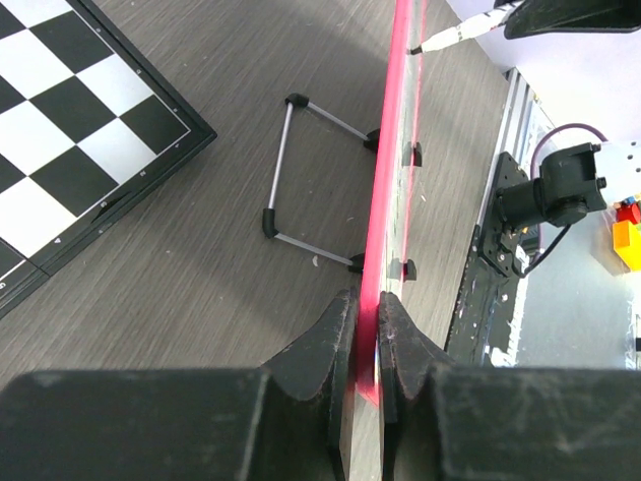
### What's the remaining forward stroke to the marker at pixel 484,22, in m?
0.169 meters

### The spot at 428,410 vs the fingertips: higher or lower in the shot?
lower

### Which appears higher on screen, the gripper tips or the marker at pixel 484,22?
the marker at pixel 484,22

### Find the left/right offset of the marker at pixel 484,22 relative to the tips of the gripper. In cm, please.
right by 6.5 centimeters

